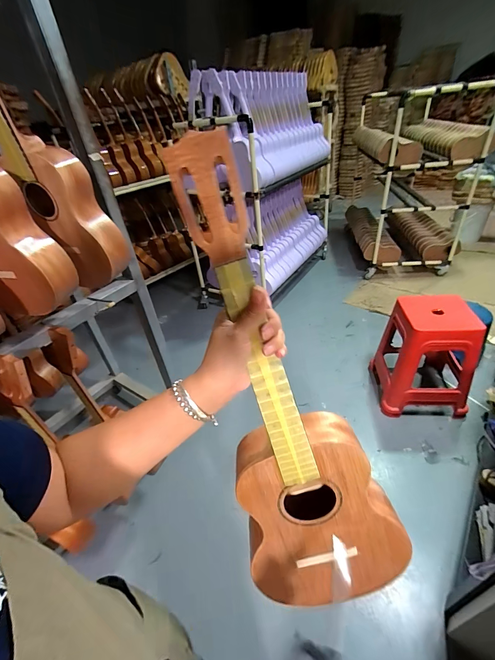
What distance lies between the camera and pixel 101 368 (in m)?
1.757

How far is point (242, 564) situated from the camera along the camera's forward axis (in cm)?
102.8

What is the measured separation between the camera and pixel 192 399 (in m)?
0.301

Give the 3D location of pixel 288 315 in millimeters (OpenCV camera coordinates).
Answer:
(288, -100, 2120)

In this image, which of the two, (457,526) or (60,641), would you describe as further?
(457,526)

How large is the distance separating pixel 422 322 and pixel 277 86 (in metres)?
1.541

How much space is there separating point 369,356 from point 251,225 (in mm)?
1114

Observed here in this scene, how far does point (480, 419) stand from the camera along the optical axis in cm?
134.5

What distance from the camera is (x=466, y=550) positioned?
923mm

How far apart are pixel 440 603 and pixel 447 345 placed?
2.730 feet

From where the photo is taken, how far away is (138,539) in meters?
1.110

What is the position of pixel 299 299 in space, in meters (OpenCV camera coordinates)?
(0.393, -0.228, 2.252)

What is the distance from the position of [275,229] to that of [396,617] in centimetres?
221.5

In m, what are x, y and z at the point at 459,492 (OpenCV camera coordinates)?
(0.766, 0.587, 1.079)

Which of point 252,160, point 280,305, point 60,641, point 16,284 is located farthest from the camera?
point 280,305

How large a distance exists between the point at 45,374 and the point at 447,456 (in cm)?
178.7

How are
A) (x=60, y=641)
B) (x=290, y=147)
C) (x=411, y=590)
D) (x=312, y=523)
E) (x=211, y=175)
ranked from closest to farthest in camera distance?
(x=60, y=641)
(x=211, y=175)
(x=312, y=523)
(x=411, y=590)
(x=290, y=147)

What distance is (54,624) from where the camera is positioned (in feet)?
0.516

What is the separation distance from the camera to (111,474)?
11.55 inches

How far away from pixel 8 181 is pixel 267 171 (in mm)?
1438

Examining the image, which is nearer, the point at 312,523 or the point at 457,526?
the point at 312,523

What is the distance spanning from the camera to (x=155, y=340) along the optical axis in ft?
3.920

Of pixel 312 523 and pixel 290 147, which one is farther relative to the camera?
pixel 290 147
